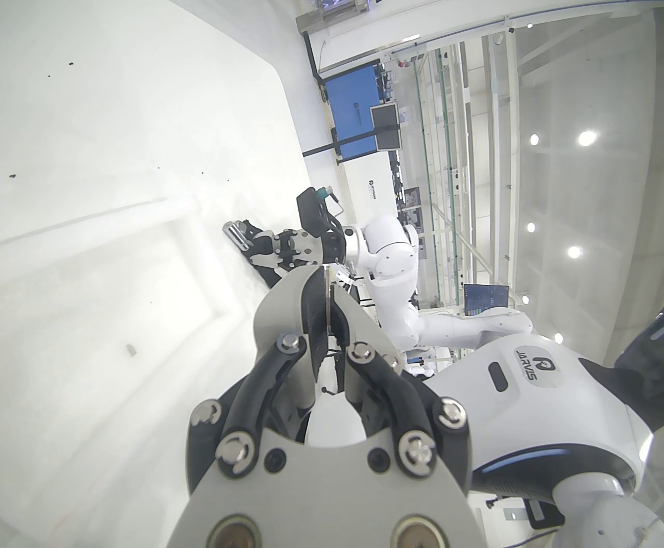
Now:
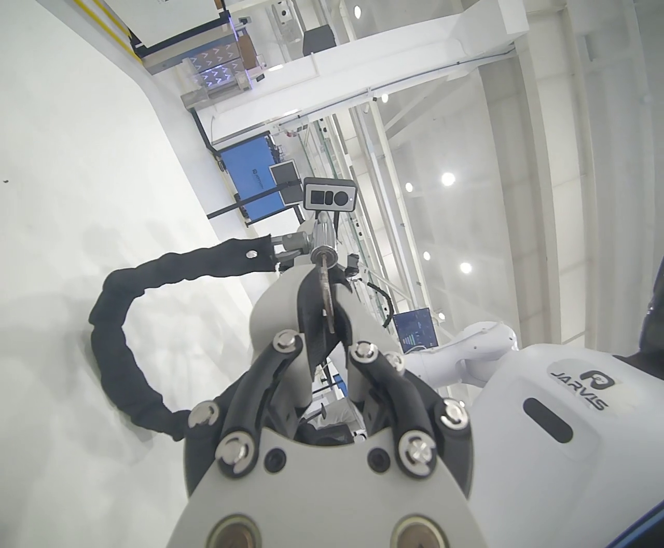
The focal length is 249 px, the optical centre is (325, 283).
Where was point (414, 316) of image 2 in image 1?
[489, 291]
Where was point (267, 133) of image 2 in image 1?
[377, 61]
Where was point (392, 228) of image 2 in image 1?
[495, 188]
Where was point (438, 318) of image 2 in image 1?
[518, 300]
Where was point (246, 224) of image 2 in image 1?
[337, 162]
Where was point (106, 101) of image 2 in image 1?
[256, 103]
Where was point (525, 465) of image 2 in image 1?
[469, 396]
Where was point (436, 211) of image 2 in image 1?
[558, 176]
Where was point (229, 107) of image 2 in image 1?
[342, 30]
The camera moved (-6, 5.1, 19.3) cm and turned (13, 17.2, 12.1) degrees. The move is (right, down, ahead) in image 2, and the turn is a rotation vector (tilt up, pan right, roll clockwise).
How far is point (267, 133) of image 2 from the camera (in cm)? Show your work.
In image 1: (377, 61)
Lens distortion: too large to triangulate
Estimated depth ≈ 423.3 cm
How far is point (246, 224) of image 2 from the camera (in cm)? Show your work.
In image 1: (337, 162)
Lens distortion: small
Corrected for the turn = (337, 162) rotated by (-13, -17.2, -12.1) degrees = (244, 230)
Disparity in y = 230 - 224 = 6 px, too small to triangulate
Estimated depth ≈ 442.4 cm
